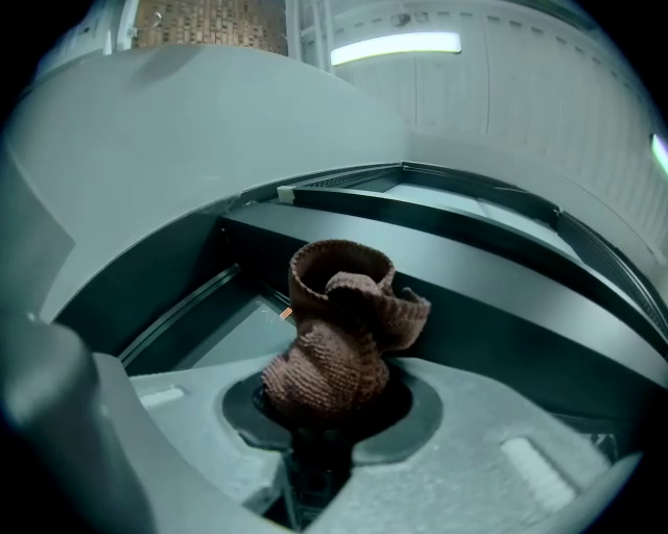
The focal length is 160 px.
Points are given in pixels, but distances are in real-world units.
[INFO] pixel x=356, y=140 → pixel x=426, y=208 length: 47cm
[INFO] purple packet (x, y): not in this picture
[INFO] viewer distance to pixel x=381, y=227: 12cm
[INFO] the crumpled brown knitted cloth depth: 6cm
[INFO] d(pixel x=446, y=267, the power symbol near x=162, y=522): no power symbol in view
